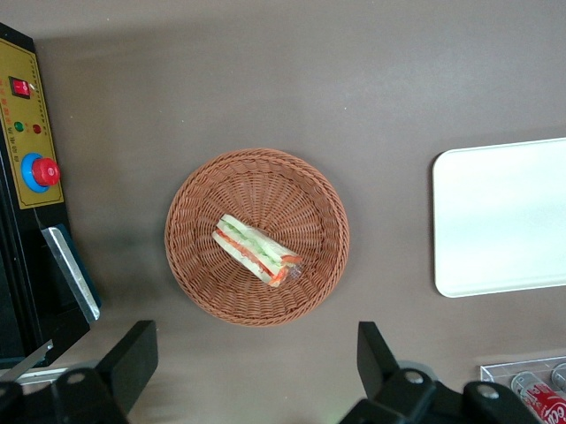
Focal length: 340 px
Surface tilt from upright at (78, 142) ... 90 degrees
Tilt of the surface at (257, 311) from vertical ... 33 degrees
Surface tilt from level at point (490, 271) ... 0 degrees
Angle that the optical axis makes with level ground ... 80 degrees
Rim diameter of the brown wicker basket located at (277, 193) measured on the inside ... 27 cm
